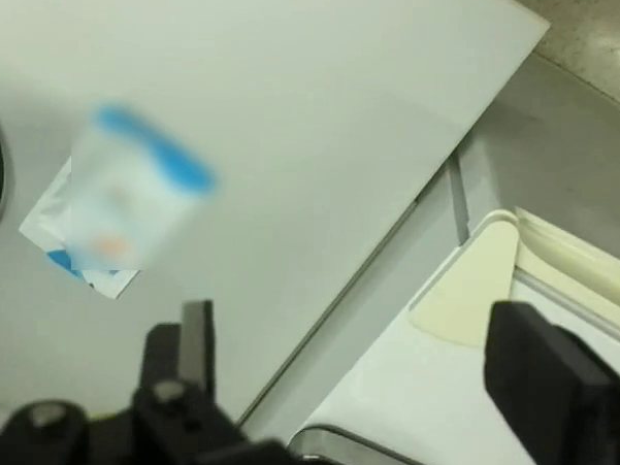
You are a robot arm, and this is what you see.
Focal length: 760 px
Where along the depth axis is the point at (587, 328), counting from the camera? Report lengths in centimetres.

about 62.5 centimetres

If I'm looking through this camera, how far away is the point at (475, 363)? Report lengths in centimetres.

about 65.5 centimetres

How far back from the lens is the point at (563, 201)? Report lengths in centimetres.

about 68.7 centimetres

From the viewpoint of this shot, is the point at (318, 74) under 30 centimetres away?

no

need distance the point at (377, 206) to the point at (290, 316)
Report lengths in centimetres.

about 16.9 centimetres

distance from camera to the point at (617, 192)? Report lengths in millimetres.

about 836 millimetres

